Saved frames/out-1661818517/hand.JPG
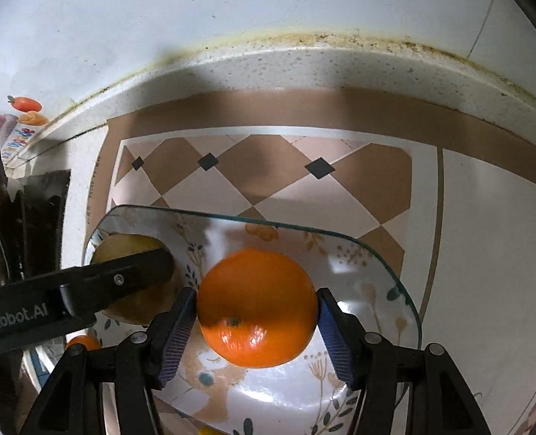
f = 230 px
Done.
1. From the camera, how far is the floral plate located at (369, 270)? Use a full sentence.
The floral plate located at (369, 270) lies at roughly 10.8 centimeters from the camera.
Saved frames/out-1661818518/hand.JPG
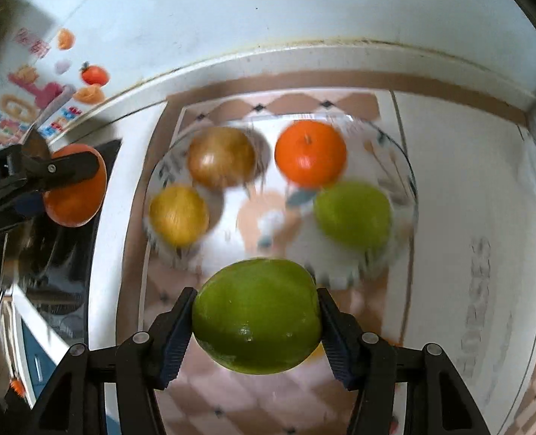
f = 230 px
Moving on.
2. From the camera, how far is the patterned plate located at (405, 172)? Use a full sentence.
The depth at the patterned plate located at (405, 172) is 17.6 centimeters.
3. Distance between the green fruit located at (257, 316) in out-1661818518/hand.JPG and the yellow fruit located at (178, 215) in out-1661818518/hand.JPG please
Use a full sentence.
The distance from the green fruit located at (257, 316) in out-1661818518/hand.JPG to the yellow fruit located at (178, 215) in out-1661818518/hand.JPG is 13.4 centimeters.
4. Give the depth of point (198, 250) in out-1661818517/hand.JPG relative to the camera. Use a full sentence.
The picture puts point (198, 250) in out-1661818517/hand.JPG at a depth of 15.2 centimeters.
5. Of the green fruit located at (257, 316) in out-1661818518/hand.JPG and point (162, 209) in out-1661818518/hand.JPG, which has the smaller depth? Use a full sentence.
Between point (162, 209) in out-1661818518/hand.JPG and the green fruit located at (257, 316) in out-1661818518/hand.JPG, the nearer to the camera turns out to be the green fruit located at (257, 316) in out-1661818518/hand.JPG.
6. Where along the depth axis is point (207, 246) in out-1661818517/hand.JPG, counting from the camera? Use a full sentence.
Point (207, 246) in out-1661818517/hand.JPG is at a depth of 14.8 centimeters.
